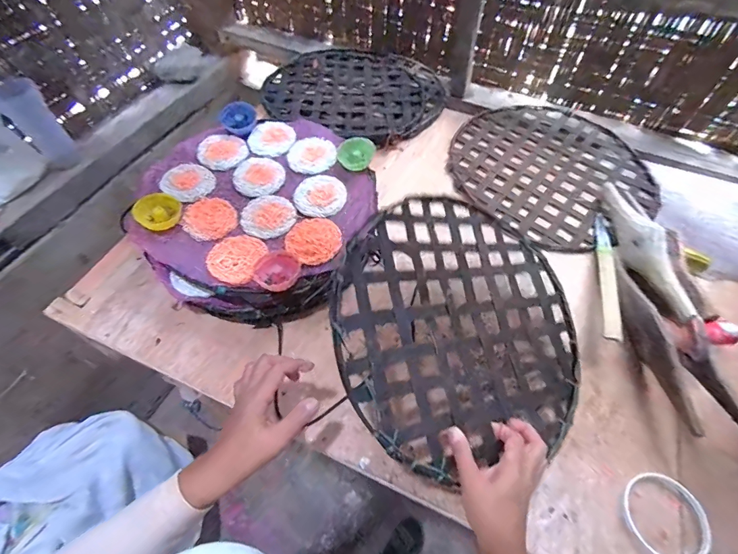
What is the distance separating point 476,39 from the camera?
2.918 feet

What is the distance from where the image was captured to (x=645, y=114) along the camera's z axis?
2.814 feet

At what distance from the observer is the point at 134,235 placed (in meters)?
0.547

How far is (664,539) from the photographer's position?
0.434 meters

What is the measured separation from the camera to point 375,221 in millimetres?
453

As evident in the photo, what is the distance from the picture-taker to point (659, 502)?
1.499 feet

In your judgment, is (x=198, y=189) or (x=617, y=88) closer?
(x=198, y=189)

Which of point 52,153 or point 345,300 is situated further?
point 52,153

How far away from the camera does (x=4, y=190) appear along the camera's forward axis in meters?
0.799

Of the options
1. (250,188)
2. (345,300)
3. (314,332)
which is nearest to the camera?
(345,300)

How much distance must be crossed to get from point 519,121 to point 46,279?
43.04 inches

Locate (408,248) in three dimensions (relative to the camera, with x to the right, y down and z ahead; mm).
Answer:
(49, -35, 474)

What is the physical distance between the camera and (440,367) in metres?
0.439

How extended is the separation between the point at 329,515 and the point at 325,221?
111.1 centimetres

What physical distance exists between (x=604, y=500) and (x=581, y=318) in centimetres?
24.0

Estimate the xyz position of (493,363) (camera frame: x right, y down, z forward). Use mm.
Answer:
(156, 107, 475)

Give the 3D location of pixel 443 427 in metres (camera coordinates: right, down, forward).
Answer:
(0.081, 0.164, 0.414)

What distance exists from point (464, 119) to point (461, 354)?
0.586 m

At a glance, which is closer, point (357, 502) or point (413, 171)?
point (413, 171)

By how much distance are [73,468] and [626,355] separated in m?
1.224

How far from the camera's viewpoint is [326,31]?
40.42 inches

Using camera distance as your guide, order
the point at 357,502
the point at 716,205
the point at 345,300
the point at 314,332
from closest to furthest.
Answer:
the point at 345,300 → the point at 314,332 → the point at 716,205 → the point at 357,502

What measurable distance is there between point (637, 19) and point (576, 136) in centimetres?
24.1
